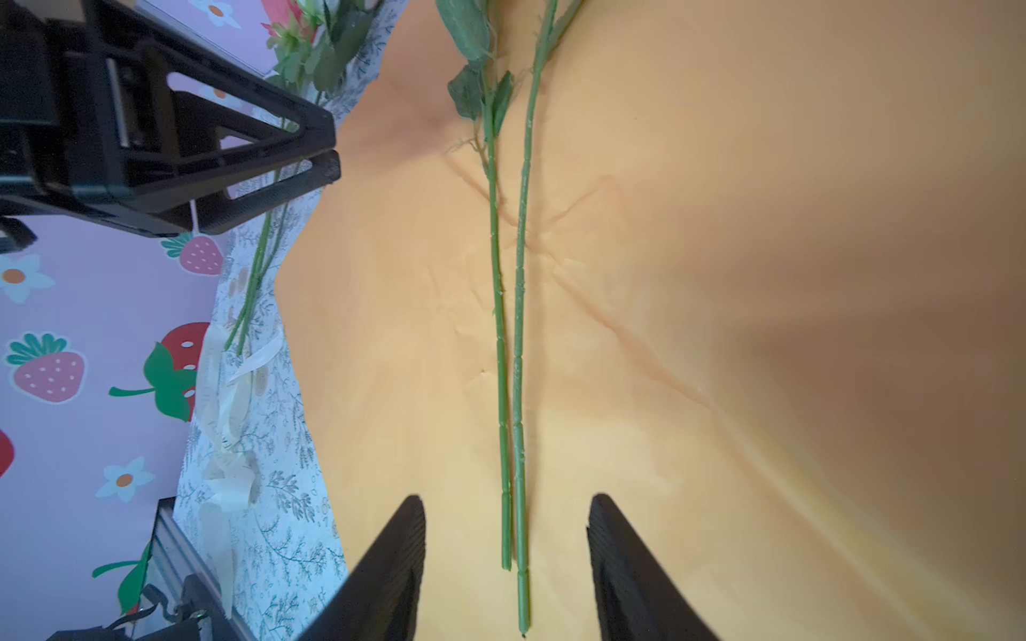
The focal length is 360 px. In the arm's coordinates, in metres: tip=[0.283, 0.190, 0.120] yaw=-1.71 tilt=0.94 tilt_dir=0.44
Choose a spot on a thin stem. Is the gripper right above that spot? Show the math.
Thin stem: pixel (518, 354)
Where the gripper would land: (632, 471)
Offset right in the picture ≈ -0.061 m
Offset up in the picture ≈ 0.059 m
Picture right, in the arm's axes = (cos(yaw), sin(yaw)) = (cos(-1.71), sin(-1.71)) = (-0.139, -0.990)
Picture up, in the arm's axes = (-sin(yaw), cos(yaw)) = (0.990, -0.139)
Move = offset right × picture right + offset up × picture up = -0.061 × (-0.139, -0.990) + 0.059 × (0.990, -0.139) = (0.067, 0.052) m
Target = tip + move = (0.283, 0.190) + (0.067, 0.052) = (0.350, 0.242) m
Length of the move = √(0.067² + 0.052²) = 0.085 m
Lined up (within 0.02 m)? 0.085 ≥ 0.02, so no
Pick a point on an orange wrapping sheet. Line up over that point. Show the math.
Orange wrapping sheet: pixel (775, 350)
Where the gripper would land: (632, 471)
Offset right in the picture ≈ 0.065 m
Offset up in the picture ≈ 0.048 m
Picture right, in the arm's axes = (cos(yaw), sin(yaw)) = (cos(-1.71), sin(-1.71)) = (-0.139, -0.990)
Picture up, in the arm's axes = (-sin(yaw), cos(yaw)) = (0.990, -0.139)
Move = offset right × picture right + offset up × picture up = 0.065 × (-0.139, -0.990) + 0.048 × (0.990, -0.139) = (0.038, -0.071) m
Target = tip + move = (0.283, 0.190) + (0.038, -0.071) = (0.321, 0.119) m
Length of the move = √(0.038² + (-0.071)²) = 0.081 m
Lined up before the move (within 0.02 m)? 0.081 ≥ 0.02, so no
